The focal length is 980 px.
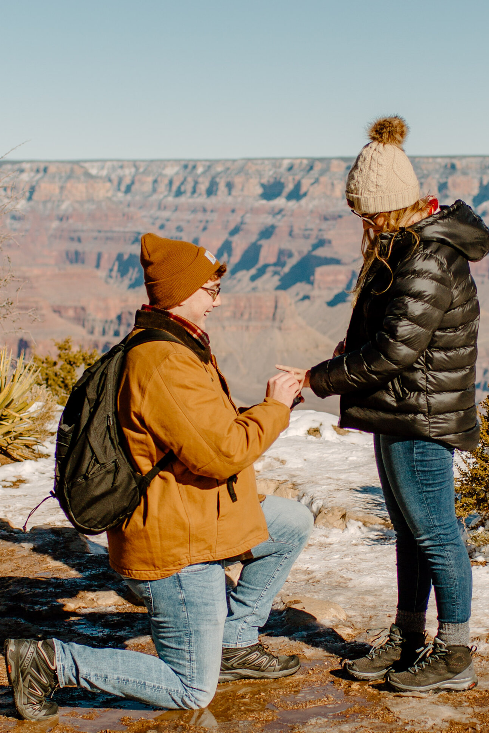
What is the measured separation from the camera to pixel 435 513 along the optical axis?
3.95m

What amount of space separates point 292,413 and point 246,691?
7.86 metres

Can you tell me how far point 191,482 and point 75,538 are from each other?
3631mm

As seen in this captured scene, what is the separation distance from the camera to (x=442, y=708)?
3928mm

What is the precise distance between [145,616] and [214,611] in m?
1.85

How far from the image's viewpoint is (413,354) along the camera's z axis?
3.76m

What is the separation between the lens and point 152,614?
364 centimetres

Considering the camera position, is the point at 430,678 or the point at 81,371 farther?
the point at 81,371

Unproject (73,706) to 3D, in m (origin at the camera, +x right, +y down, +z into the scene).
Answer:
(-0.70, 1.39, 4.15)

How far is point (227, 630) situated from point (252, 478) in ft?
2.55

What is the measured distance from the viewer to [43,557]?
6.49 meters

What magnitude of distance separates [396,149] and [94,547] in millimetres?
3757

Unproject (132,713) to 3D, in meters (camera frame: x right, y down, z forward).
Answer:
(-0.45, 1.39, 4.04)

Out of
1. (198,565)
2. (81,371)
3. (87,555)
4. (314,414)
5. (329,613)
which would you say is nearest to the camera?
(198,565)

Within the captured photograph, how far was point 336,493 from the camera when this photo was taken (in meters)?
7.85

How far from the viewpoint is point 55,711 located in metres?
3.86

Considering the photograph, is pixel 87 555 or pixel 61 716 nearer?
pixel 61 716

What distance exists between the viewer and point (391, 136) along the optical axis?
13.0 ft

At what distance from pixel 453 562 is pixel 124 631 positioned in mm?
1912

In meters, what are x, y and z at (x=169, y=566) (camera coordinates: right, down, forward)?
(-0.26, 0.69, 3.49)

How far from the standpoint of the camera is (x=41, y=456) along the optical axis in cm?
926

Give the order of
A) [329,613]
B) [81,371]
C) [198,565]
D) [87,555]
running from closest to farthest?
[198,565] → [329,613] → [87,555] → [81,371]

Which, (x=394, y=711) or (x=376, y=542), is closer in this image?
(x=394, y=711)
